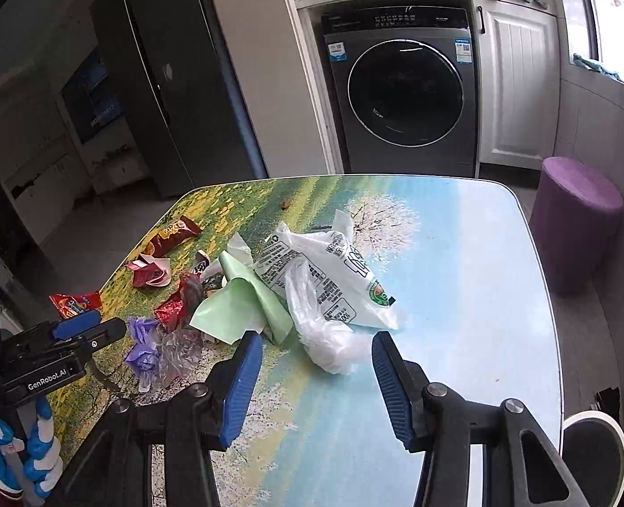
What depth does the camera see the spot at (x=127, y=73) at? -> about 109.9 cm
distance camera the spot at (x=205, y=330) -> about 19.9 cm
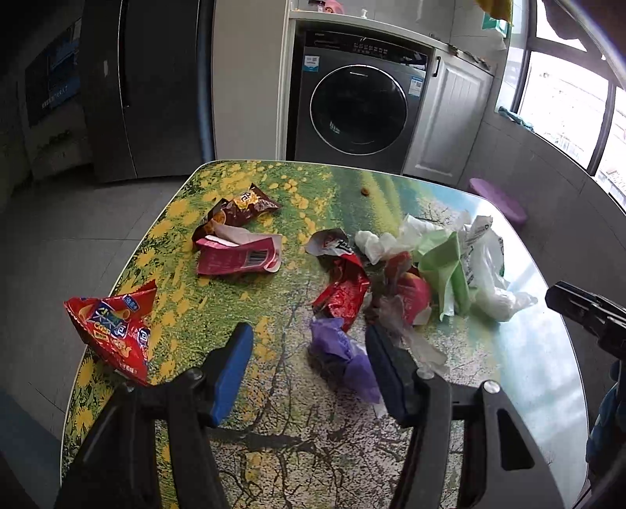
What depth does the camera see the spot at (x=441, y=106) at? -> about 92.0 cm
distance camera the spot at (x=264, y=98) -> about 86.7 cm
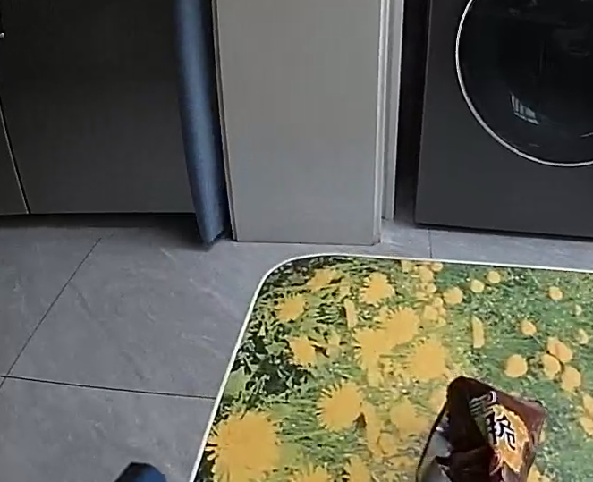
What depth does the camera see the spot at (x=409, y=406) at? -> about 23.9 cm
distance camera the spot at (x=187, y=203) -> about 122.2 cm
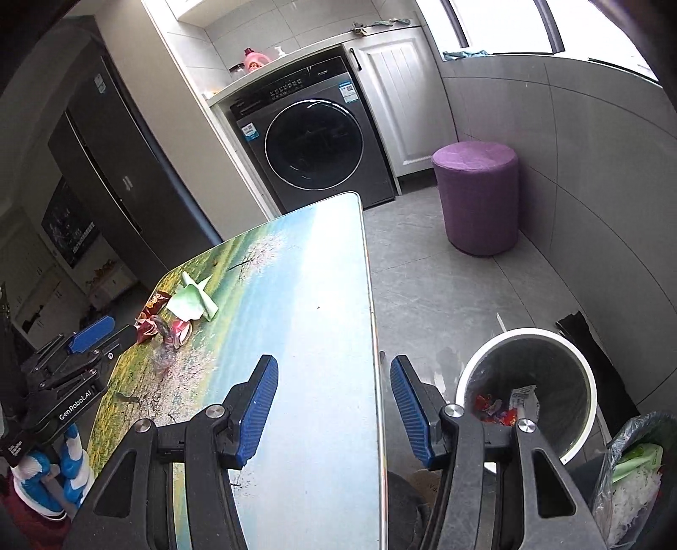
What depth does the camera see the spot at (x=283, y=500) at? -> about 15.6 cm
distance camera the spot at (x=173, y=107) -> about 82.7 cm
